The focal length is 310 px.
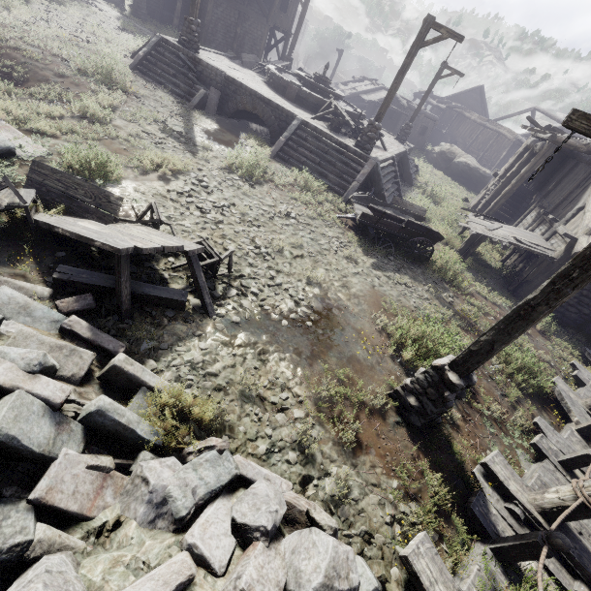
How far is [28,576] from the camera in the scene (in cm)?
217

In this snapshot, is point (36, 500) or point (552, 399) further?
point (552, 399)

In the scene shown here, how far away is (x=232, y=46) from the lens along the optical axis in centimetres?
2727

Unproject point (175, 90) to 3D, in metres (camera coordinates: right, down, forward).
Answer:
(-5.36, -9.18, 13.76)

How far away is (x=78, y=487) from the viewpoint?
9.17 feet

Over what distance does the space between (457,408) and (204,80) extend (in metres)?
16.4

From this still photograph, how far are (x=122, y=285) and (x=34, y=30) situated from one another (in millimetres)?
16055

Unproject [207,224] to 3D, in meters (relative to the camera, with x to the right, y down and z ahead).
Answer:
(-2.11, -1.72, 7.46)

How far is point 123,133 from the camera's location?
9184 mm

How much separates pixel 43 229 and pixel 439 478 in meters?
7.61

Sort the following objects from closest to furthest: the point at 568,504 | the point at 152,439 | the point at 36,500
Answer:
the point at 36,500 < the point at 152,439 < the point at 568,504

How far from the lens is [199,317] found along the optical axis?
17.4ft

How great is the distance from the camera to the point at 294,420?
4554 mm

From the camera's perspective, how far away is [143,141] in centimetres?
903

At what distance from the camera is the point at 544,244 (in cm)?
1264

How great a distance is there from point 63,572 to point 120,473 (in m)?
0.97

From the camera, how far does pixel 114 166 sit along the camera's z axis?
23.9ft

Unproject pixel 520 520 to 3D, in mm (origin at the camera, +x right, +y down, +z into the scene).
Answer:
(3368, 3366, 4684)

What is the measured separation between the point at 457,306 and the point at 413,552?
7482 mm

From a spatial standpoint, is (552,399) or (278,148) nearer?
(552,399)

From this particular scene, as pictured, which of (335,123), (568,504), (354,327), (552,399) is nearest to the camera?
(568,504)

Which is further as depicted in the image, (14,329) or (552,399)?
(552,399)

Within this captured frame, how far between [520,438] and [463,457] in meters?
1.93
